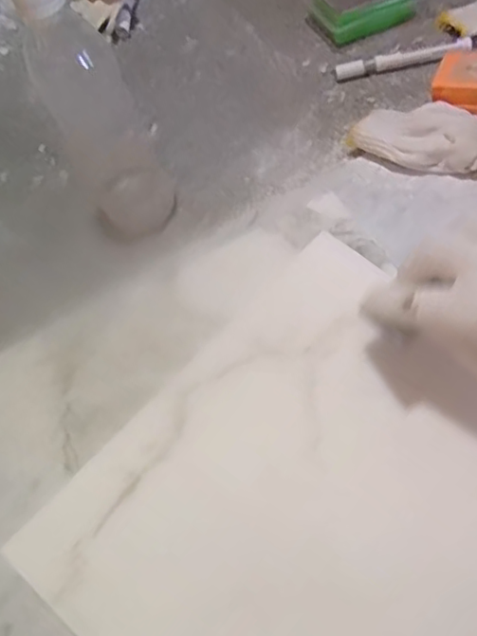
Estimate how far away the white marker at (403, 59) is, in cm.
60.5
